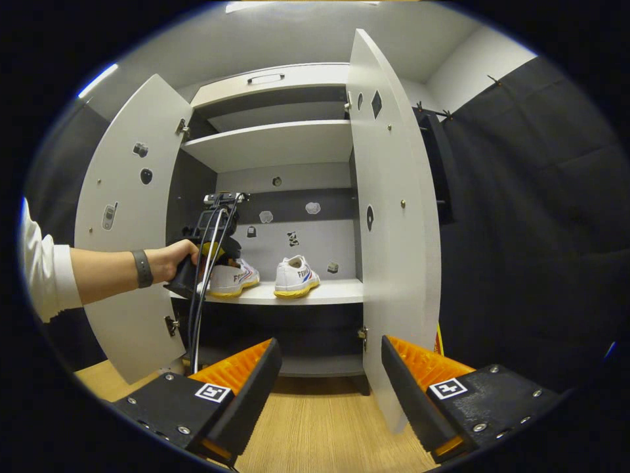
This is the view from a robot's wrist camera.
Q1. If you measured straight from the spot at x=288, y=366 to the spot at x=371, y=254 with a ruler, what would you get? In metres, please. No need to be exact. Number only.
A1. 0.32

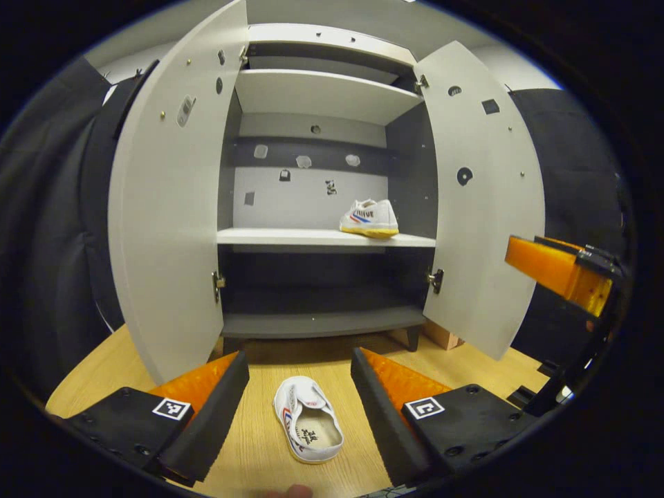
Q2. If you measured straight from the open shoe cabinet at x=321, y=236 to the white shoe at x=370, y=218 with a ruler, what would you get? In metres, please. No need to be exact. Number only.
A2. 0.11

